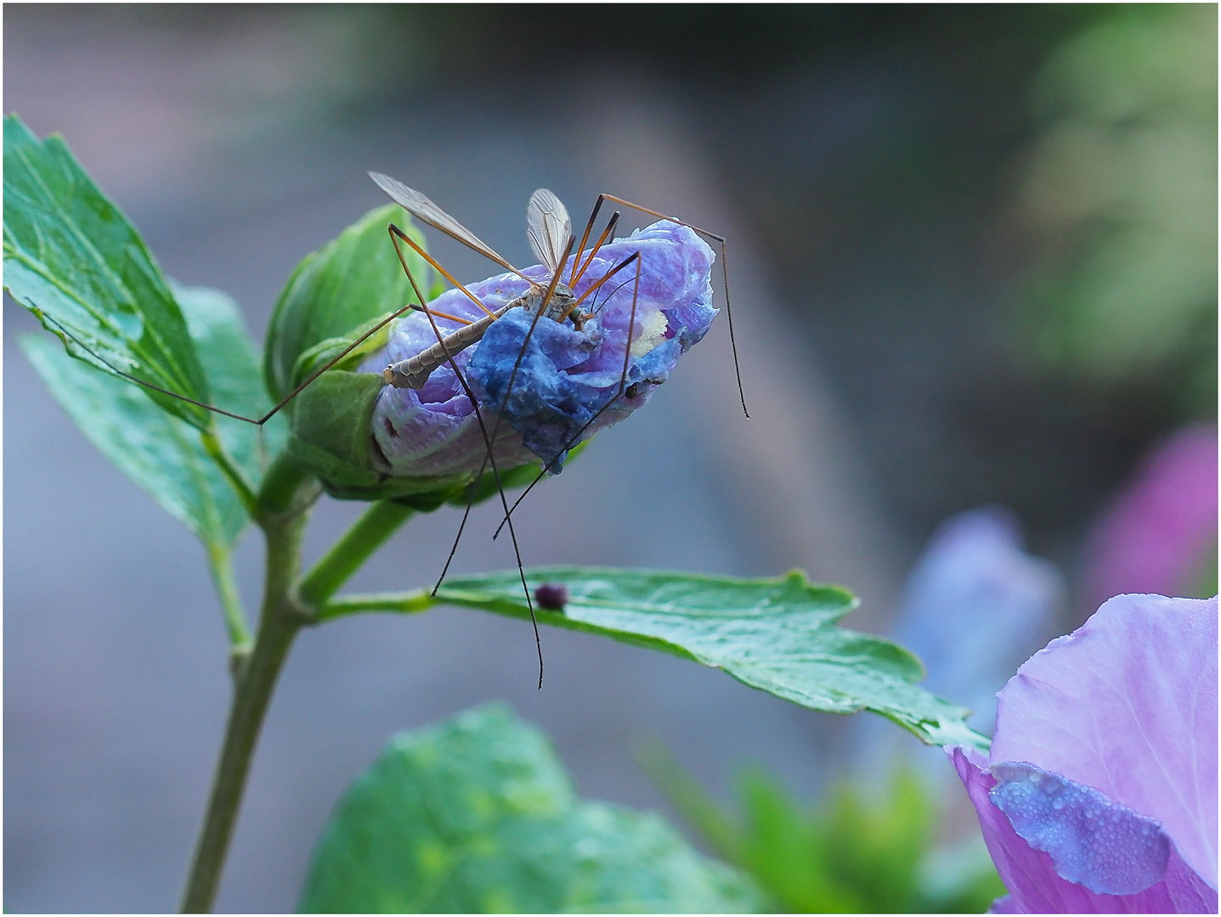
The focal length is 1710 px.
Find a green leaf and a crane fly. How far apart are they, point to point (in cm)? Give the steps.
Green leaf: at (740, 635), depth ≈ 16.7 cm
Crane fly: at (472, 333), depth ≈ 15.1 cm
Gap in the image plane ≈ 3.8 cm
Depth gap = 16.7 − 15.1 = 1.6 cm
Total distance = √(gap in the image plane² + depth gap²) = √(3.8² + 1.6²) = 4.1 cm
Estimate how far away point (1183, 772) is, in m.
0.131
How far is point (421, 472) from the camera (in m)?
0.151
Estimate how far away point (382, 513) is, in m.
0.162
